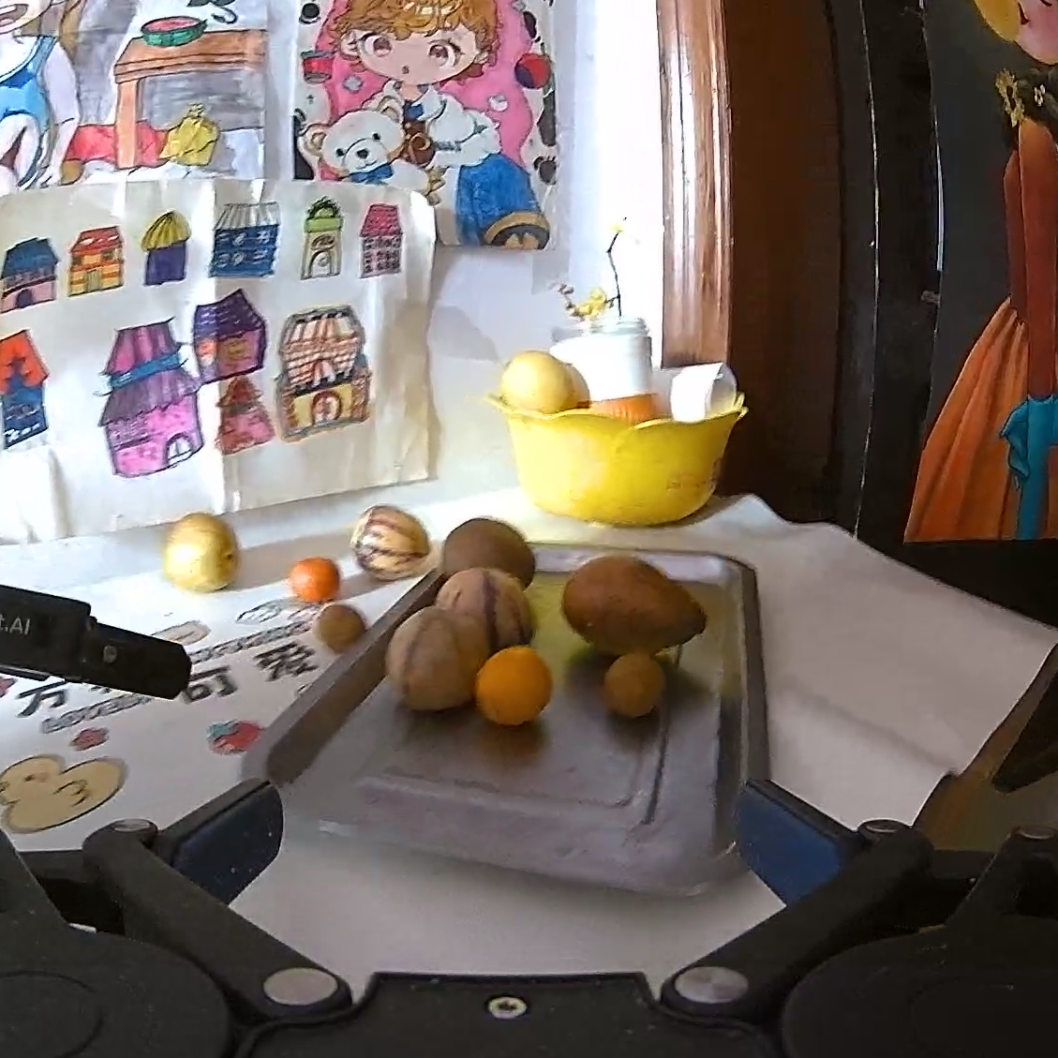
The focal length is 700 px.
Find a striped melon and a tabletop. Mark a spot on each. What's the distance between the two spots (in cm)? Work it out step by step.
Striped melon: pixel (388, 543), depth ~ 44.4 cm
Tabletop: pixel (856, 627), depth ~ 39.2 cm
Difference across the image ~ 29.5 cm
Depth difference = 44.4 - 39.2 = 5.2 cm
Distance = sqrt(difference across the image**2 + depth difference**2) = sqrt(29.5**2 + 5.2**2) = 30.0 cm
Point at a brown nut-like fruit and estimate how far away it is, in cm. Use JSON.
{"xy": [341, 627], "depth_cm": 37.0}
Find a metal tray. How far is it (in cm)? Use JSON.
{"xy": [557, 777], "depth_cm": 27.5}
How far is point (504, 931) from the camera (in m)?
0.205
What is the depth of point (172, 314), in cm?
43.0
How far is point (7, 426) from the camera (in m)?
0.389
